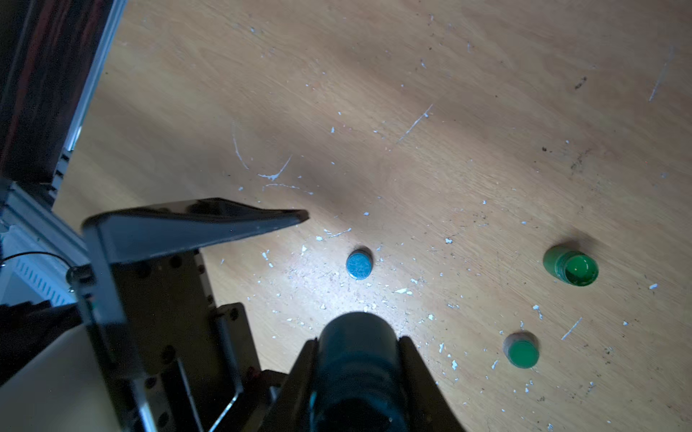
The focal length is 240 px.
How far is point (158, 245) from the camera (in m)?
0.107
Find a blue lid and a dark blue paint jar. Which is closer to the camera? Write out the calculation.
Blue lid: at (359, 265), depth ≈ 30.0 cm
Dark blue paint jar: at (358, 359), depth ≈ 7.2 cm
Compare the depths: 7.2 < 30.0
Closer to the camera: dark blue paint jar
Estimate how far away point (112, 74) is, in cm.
36.2
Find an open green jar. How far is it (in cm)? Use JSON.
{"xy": [570, 266], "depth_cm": 24.3}
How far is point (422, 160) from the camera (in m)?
0.289
